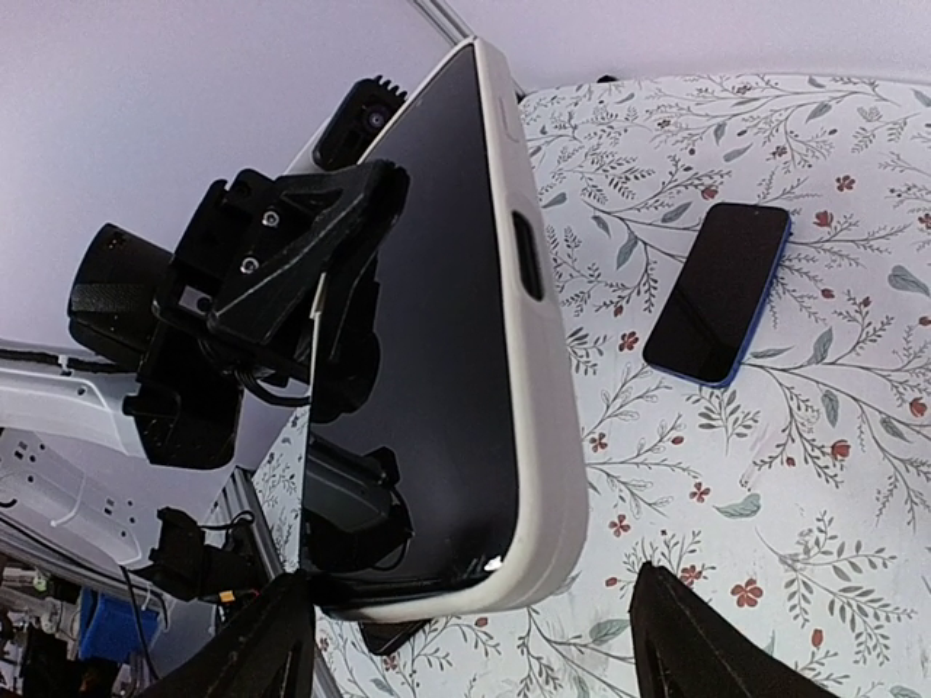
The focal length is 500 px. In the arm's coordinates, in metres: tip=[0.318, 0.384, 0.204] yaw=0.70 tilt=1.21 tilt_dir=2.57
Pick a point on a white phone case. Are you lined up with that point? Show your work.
White phone case: at (550, 438)
Spot straight below the gripper: (474, 601)
Error right in the image ≈ 0.037 m
Error up in the image ≈ 0.013 m
Image right, in the arm's axes = (cos(yaw), sin(yaw)) = (cos(0.70), sin(0.70)) = (0.765, 0.644)
Image up, in the arm's axes = (-sin(yaw), cos(yaw)) = (-0.644, 0.765)
Move = error right * image right + error up * image up = 0.037 * (0.765, 0.644) + 0.013 * (-0.644, 0.765) = (0.020, 0.034) m
New position = tip + move = (0.318, 0.384) + (0.020, 0.034) = (0.338, 0.418) m
Length of the move = sqrt(0.020^2 + 0.034^2) = 0.039 m
Lined up (within 0.02 m)? 0.039 >= 0.02, so no
